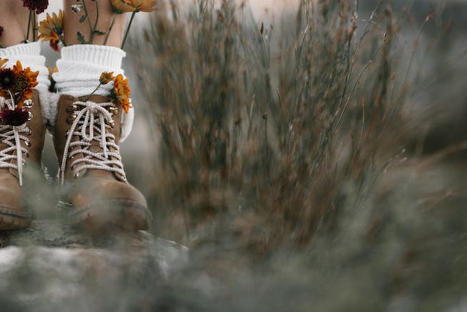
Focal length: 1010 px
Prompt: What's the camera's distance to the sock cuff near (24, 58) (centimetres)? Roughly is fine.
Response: 130 cm

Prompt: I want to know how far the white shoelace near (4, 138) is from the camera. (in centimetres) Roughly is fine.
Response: 128 cm

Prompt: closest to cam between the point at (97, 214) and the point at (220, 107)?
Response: the point at (97, 214)

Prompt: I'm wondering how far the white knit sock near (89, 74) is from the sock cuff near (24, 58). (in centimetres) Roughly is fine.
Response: 9 cm

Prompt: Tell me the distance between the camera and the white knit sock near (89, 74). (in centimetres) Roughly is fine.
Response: 130 cm

